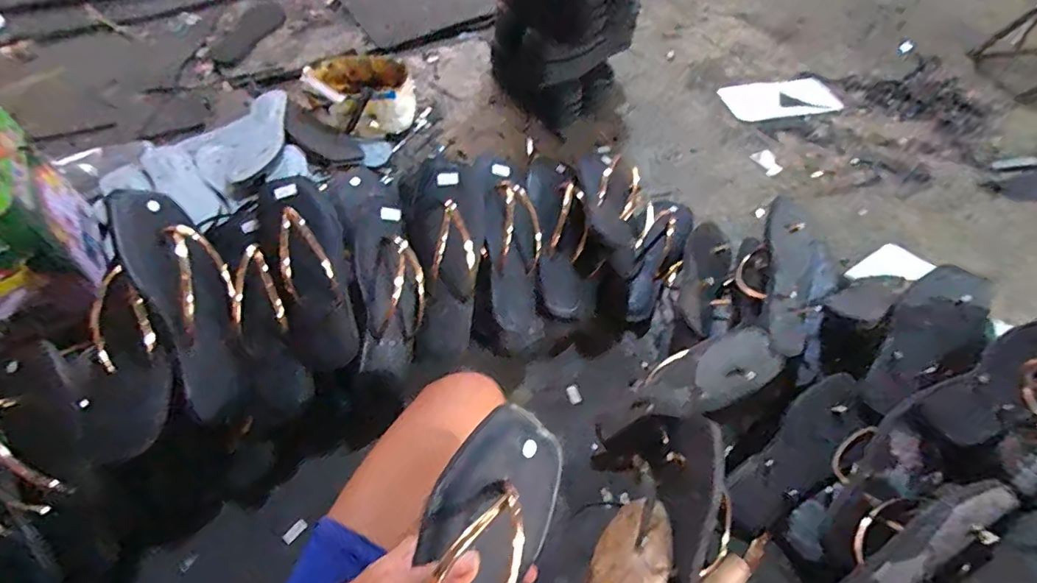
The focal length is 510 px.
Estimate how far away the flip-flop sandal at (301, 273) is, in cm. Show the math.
Edge pixels: (287, 177), (330, 372)
True size: about 23.7 cm
Apparent size = sqrt((330 - 287)^2 + (372 - 177)^2) = 200 px
Depth = focal length * true size / apparent size = 510 * 23.7 / 200 = 60.4 cm
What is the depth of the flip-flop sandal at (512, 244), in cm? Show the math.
Edge pixels: (505, 160), (511, 355)
True size: about 26.6 cm
Apparent size = sqrt((511 - 505)^2 + (355 - 160)^2) = 195 px
Depth = focal length * true size / apparent size = 510 * 26.6 / 195 = 69.6 cm
